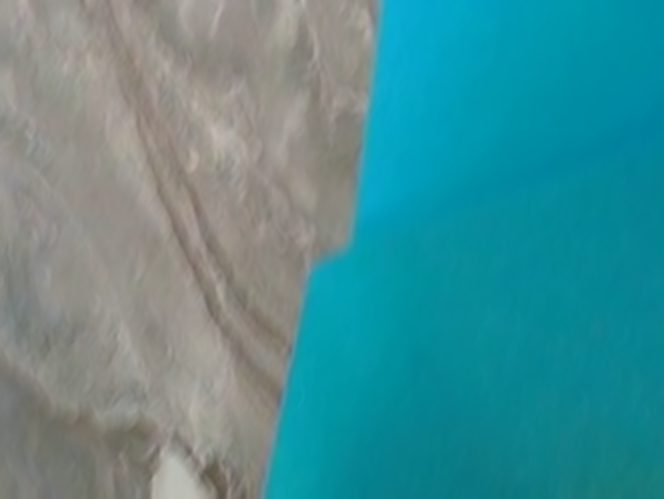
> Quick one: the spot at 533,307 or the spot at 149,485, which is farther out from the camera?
spot at 149,485
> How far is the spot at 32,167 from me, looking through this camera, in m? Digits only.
0.157
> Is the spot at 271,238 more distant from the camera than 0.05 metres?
yes
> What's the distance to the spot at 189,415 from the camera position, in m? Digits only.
0.134
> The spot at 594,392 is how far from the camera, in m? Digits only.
0.071
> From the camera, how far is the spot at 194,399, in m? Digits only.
0.132
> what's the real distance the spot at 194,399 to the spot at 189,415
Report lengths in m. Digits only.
0.003
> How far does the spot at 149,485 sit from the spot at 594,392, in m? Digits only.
0.094
